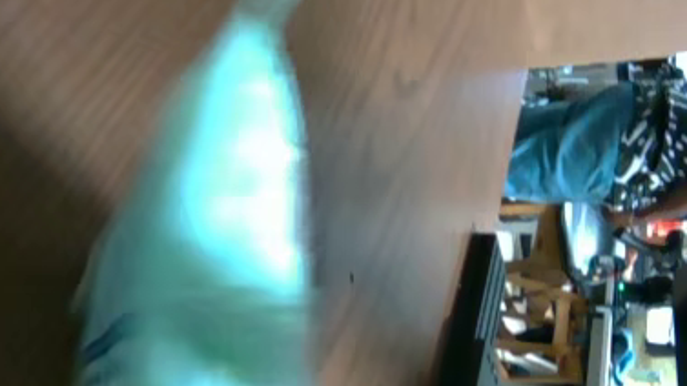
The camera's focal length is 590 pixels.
* **depth to the spot at <350, 368>:** 31.4 centimetres
* **foreground pick, the spot at <494, 91> vs the spot at <394, 292>:** the spot at <394, 292>
* **the spot at <372, 224> depth from viewpoint:** 34.4 centimetres
* **sensor-to-spot at <602, 8> distance:** 79.3 centimetres
* **sensor-to-spot at <84, 31> distance:** 16.4 centimetres
* **the spot at <301, 150> distance from lens:** 27.1 centimetres
* **the spot at <494, 91> / the spot at <394, 292> distance:** 33.9 centimetres
